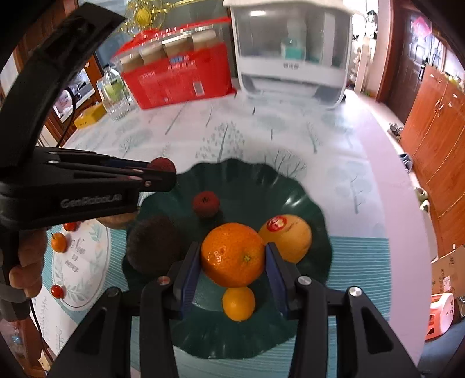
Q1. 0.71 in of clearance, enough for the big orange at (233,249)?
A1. nope

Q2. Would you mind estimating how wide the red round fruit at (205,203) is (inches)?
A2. 1.3 in

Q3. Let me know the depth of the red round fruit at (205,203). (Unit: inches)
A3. 8.0 in

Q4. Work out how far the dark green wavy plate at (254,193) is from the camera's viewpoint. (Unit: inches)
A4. 8.9 in

